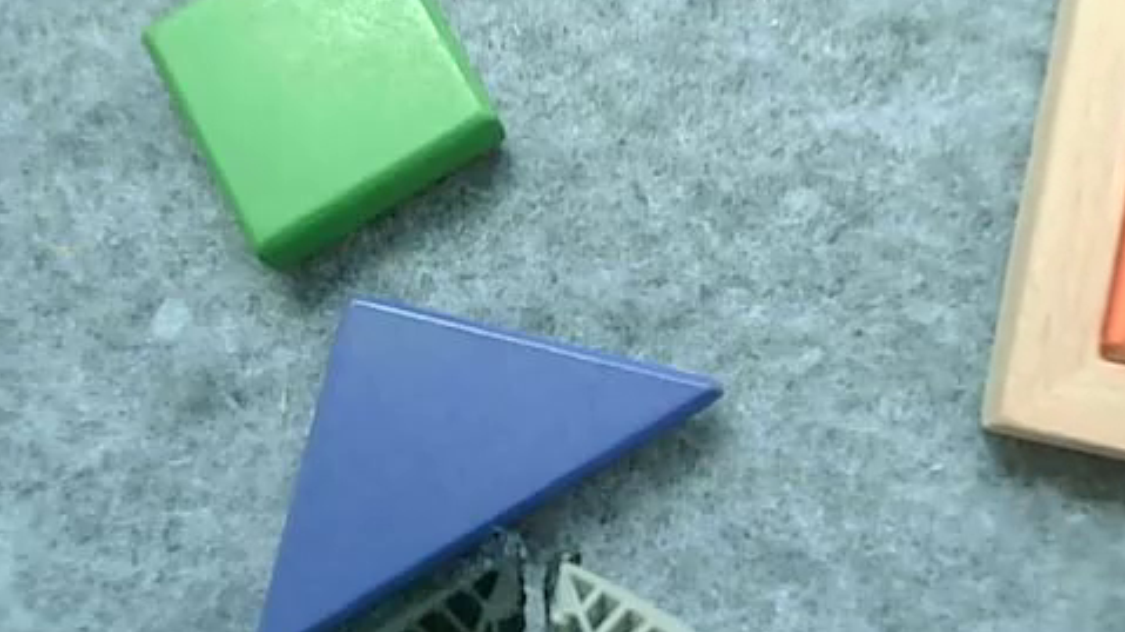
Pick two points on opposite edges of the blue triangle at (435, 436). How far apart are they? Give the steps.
Physical size ≈ 3.3 cm
Opposite edges: (355, 299), (491, 530)
Size in pixels = √((491 − 355)² + (530 − 299)²) = 268 px
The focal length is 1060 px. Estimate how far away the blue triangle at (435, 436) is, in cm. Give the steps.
Depth = focal length × physical size ÷ size in pixels = 1060 × 3.3 ÷ 268 = 13.1 cm
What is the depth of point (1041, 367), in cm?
12.3
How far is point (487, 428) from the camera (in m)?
0.127
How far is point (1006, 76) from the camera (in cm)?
13.5
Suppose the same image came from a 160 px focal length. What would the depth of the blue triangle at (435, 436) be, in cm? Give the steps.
Depth = focal length × physical size ÷ size in pixels = 160 × 3.3 ÷ 268 = 2.0 cm
